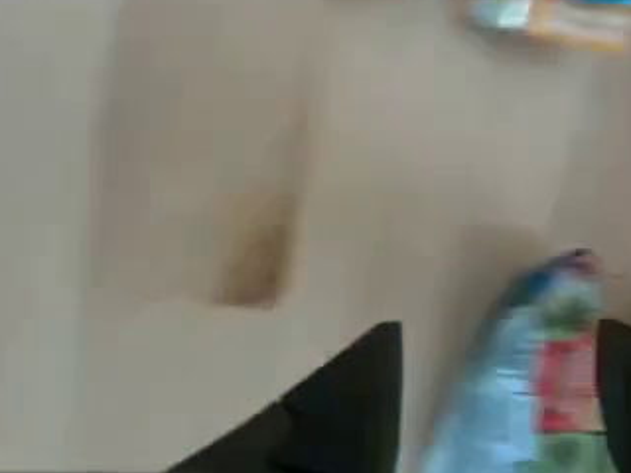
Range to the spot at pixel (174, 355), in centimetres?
16.4 centimetres
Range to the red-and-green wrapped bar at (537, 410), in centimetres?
15.2 centimetres
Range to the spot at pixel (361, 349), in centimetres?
9.1 centimetres
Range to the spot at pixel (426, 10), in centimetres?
15.0 centimetres
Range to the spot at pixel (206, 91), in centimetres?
15.1 centimetres
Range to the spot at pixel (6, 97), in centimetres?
14.8 centimetres
